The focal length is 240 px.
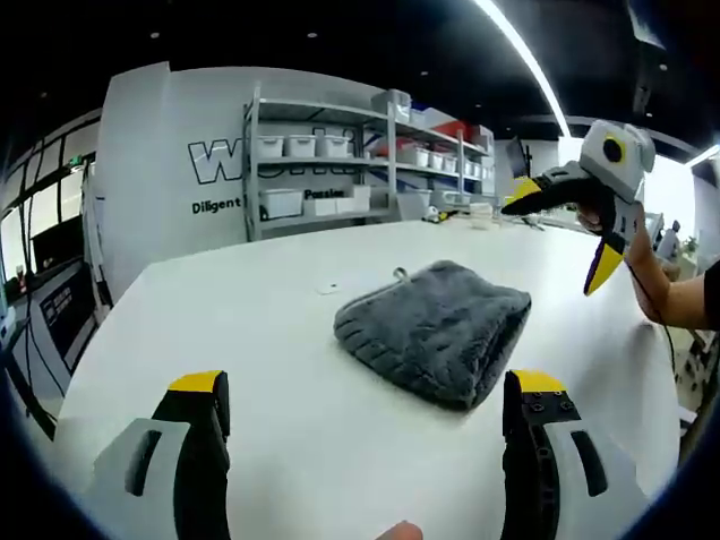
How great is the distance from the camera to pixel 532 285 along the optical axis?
0.397 metres

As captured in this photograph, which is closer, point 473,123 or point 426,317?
point 426,317

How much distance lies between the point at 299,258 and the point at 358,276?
21.8 cm

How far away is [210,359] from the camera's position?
0.731 feet

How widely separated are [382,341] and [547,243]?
986 mm

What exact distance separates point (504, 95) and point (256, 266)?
4642 millimetres

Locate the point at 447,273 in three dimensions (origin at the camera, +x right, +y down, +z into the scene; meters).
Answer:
(0.126, 0.005, 0.330)

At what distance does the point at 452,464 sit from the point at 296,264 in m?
0.527

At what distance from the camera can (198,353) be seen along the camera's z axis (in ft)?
0.749

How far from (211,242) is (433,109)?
4255 millimetres

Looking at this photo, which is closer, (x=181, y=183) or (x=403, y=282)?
(x=403, y=282)

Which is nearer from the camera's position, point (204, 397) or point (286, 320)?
point (204, 397)

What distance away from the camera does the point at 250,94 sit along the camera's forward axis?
1.932m

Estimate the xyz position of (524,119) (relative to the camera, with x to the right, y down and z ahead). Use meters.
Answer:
(3.493, -3.224, 3.450)

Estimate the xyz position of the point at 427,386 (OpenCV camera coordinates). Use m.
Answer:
(0.056, 0.098, 0.180)

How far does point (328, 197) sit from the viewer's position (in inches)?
113.17

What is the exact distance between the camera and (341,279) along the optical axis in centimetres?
47.0

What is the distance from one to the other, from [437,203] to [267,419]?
344.7cm

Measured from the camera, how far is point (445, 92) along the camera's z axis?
117.57 inches

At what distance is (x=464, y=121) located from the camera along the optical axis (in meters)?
4.132

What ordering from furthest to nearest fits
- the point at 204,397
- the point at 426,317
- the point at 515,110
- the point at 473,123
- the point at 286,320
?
the point at 473,123
the point at 515,110
the point at 286,320
the point at 426,317
the point at 204,397

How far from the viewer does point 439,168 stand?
10.235 ft

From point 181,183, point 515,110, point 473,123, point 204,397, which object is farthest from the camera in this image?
point 473,123
